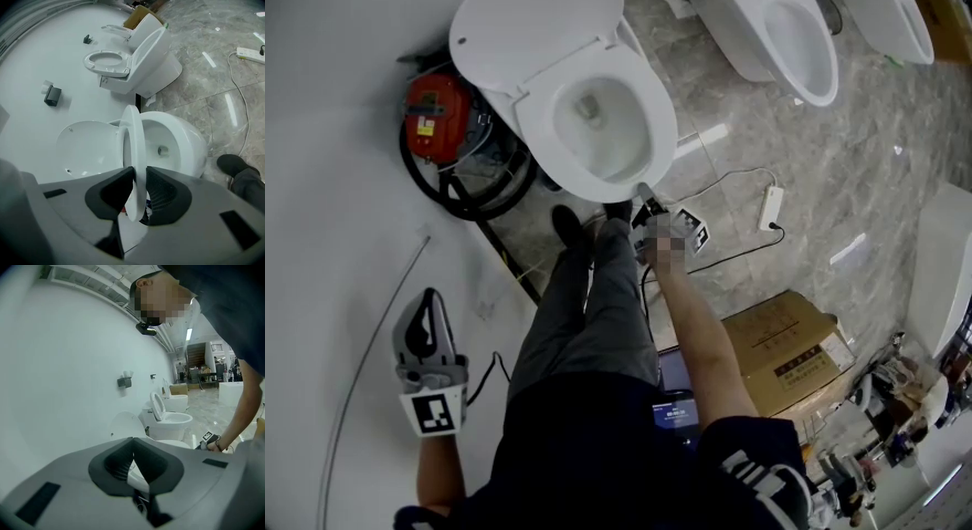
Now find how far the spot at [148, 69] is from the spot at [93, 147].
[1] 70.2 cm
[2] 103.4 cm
[1] 70.2 cm
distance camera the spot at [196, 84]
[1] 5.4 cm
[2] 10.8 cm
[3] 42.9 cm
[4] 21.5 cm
[3] 42.9 cm
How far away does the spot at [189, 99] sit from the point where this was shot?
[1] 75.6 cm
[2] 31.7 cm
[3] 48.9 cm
[3] 48.9 cm
